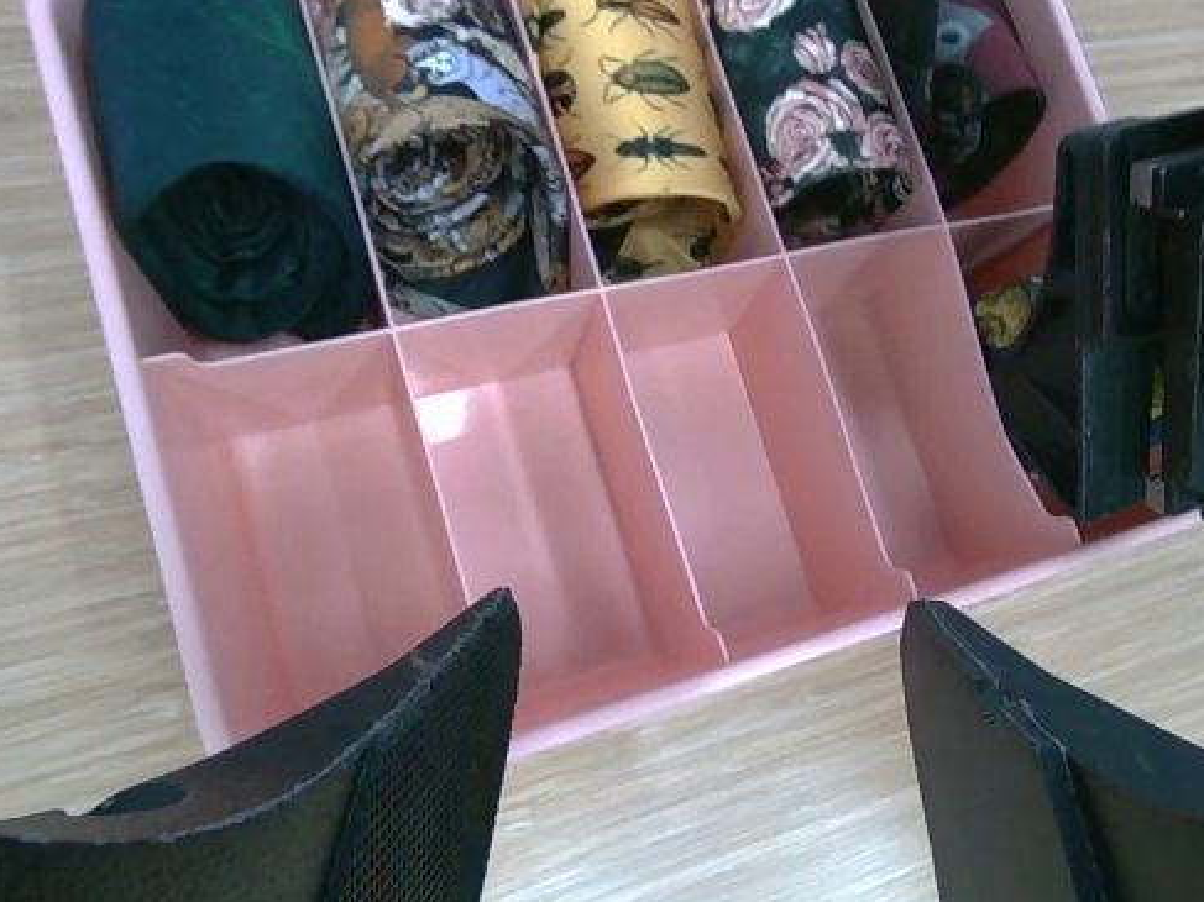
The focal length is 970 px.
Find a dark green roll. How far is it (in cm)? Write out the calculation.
Location: (206, 90)
Edge pixels: (108, 174), (326, 117)
Apparent size = √((326 − 108)² + (174 − 117)²) = 225 px
True size ≈ 5.4 cm
Distance = focal length × true size ÷ apparent size = 970 × 5.4 ÷ 225 = 23.3 cm
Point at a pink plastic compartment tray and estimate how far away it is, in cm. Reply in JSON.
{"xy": [713, 468], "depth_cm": 35.0}
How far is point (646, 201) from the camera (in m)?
0.30
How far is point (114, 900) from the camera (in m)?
0.05
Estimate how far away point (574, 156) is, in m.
0.29
